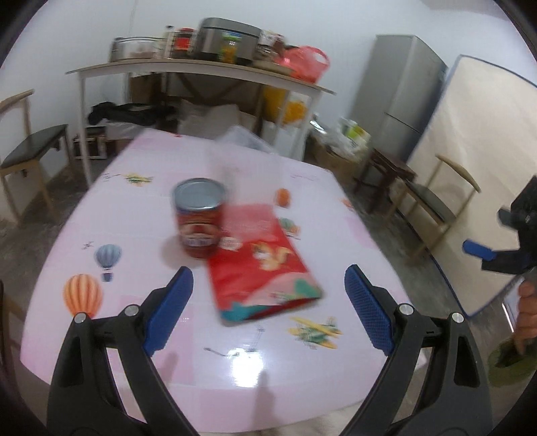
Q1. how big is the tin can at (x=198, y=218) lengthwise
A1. Around 4.2 inches

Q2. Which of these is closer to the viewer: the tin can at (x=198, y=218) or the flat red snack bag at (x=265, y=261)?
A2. The tin can

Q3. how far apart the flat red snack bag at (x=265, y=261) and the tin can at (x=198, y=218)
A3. Around 4.9 inches

